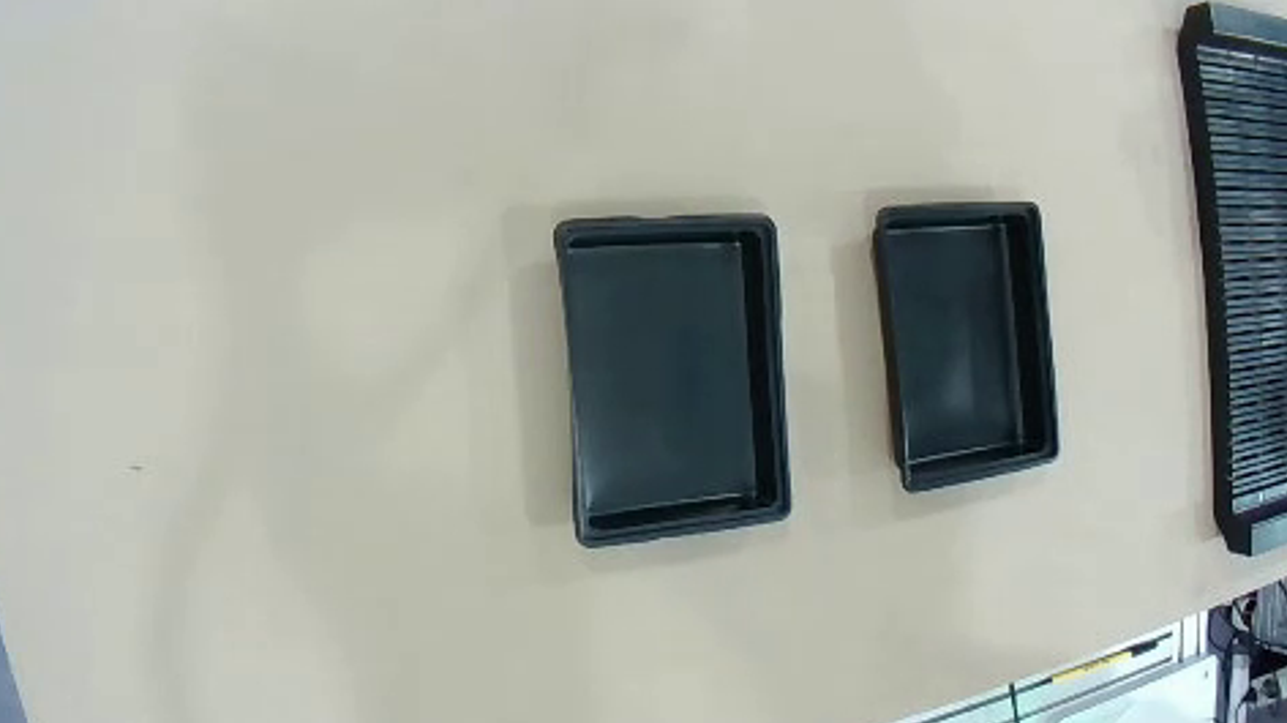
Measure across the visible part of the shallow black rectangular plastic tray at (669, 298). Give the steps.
True span ≈ 18.9 cm
Edges: (664, 220), (683, 533)
Apparent span = sqrt((683 - 664)^2 + (533 - 220)^2) = 314 px
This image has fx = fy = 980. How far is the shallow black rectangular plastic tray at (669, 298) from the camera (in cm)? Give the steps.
Depth = focal length * true span / apparent span = 980 * 18.9 / 314 = 59.0 cm
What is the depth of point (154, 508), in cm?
50.7
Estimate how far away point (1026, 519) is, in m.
0.72
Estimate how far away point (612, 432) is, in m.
0.60
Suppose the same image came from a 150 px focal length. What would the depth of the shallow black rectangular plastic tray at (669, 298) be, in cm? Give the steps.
Depth = focal length * true span / apparent span = 150 * 18.9 / 314 = 9.0 cm
